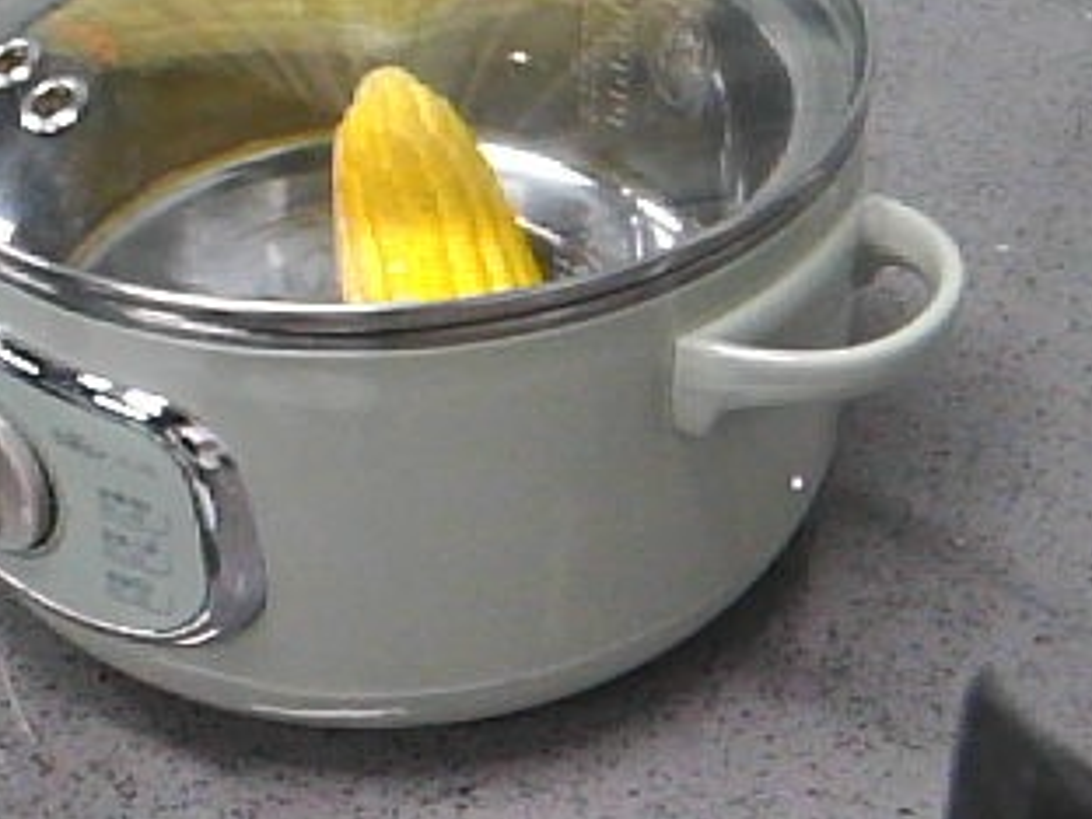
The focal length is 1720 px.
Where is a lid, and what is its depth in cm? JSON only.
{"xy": [719, 29], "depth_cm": 45.4}
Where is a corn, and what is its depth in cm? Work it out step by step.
Position in the image: (425, 215)
Opposite edges: (334, 190), (495, 176)
Size in pixels = √((495 − 334)² + (190 − 176)²) = 162 px
Actual size ≈ 4.4 cm
Distance from the camera = focal length × actual size ÷ size in pixels = 1720 × 4.4 ÷ 162 = 46.7 cm
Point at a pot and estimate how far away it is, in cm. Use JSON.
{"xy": [292, 502], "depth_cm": 35.3}
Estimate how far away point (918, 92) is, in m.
0.653
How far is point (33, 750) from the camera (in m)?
0.428
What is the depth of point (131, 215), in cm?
50.4
